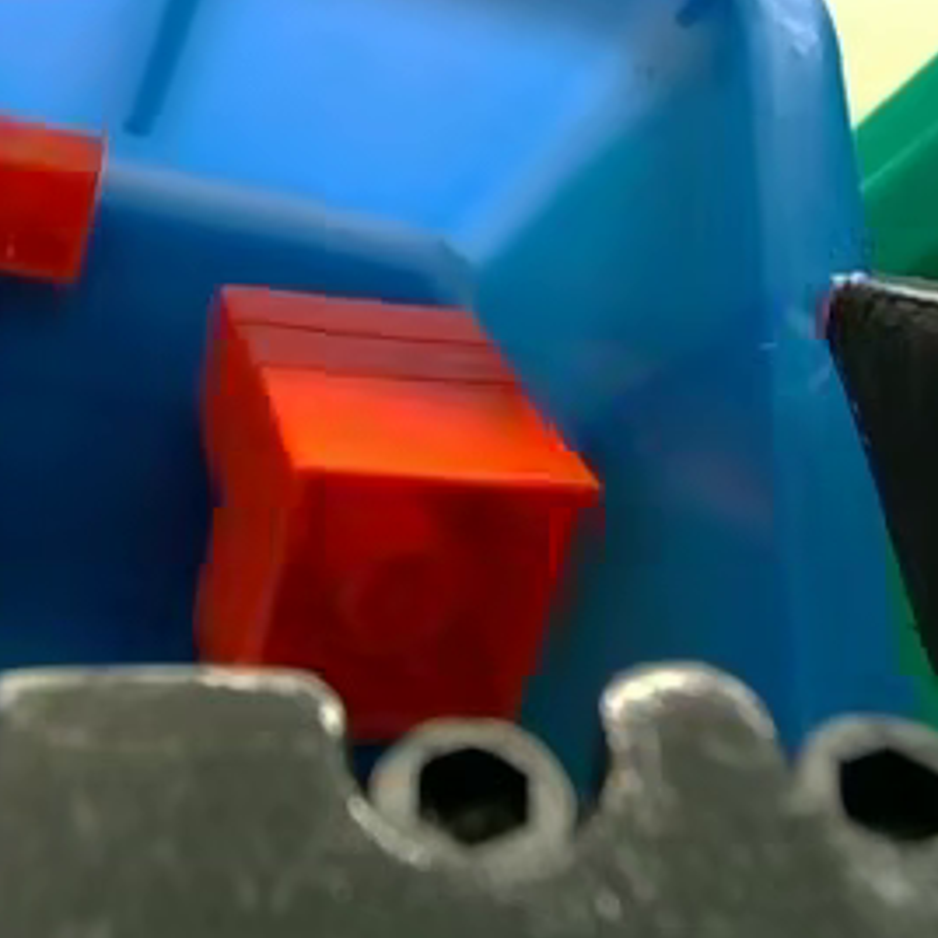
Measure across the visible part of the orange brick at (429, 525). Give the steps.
Actual span ≈ 4.0 cm
Edge pixels: (208, 501), (576, 542)
Span in pixels = √((576 - 208)² + (542 - 501)²) = 370 px
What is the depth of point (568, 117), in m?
0.165
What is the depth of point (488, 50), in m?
0.160
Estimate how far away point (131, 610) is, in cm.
15.5
